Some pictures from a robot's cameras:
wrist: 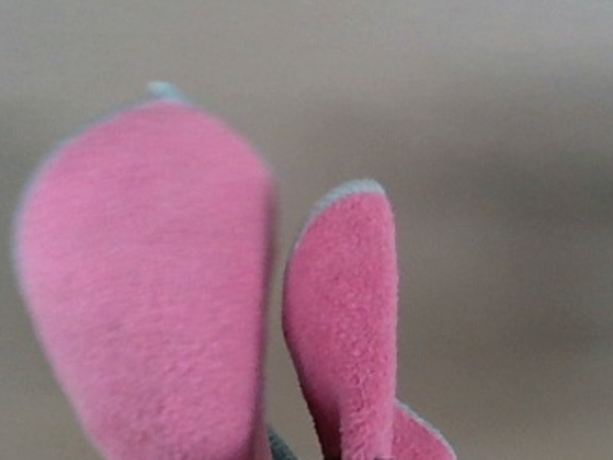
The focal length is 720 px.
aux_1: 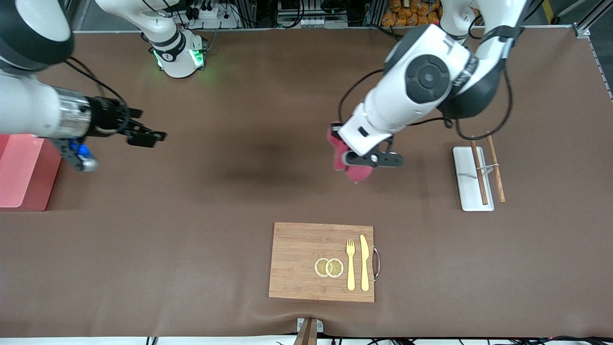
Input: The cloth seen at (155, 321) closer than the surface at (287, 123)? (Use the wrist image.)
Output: yes
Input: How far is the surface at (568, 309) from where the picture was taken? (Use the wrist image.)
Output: about 52.9 cm
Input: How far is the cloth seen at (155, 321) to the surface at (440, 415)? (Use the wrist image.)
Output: about 41.3 cm
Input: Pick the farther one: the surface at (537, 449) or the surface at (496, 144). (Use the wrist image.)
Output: the surface at (537, 449)
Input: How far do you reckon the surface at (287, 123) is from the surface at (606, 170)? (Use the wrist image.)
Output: about 23.0 cm
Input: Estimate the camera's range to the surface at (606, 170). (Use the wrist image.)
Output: about 49.8 cm
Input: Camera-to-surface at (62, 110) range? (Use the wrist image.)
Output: about 44.8 cm
